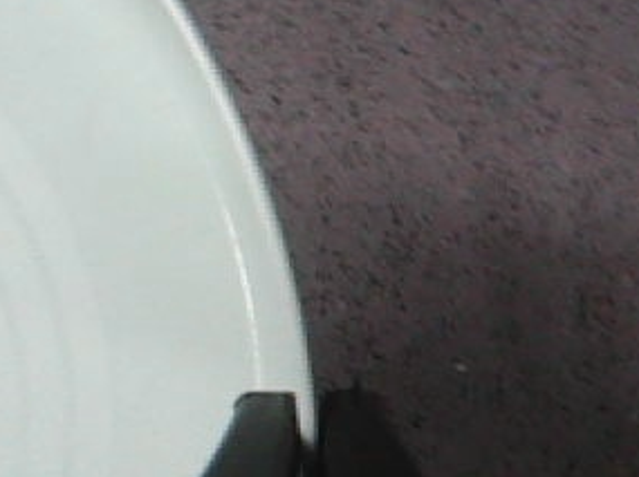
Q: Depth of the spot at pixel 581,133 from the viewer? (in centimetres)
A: 37.1 cm.
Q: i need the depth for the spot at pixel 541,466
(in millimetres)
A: 333 mm.
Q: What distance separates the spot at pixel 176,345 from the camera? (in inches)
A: 6.2 in.
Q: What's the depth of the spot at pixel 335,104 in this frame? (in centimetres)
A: 38.7 cm.
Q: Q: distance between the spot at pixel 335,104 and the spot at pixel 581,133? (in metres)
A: 0.085 m.
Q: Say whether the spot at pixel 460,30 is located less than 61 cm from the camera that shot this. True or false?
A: True.
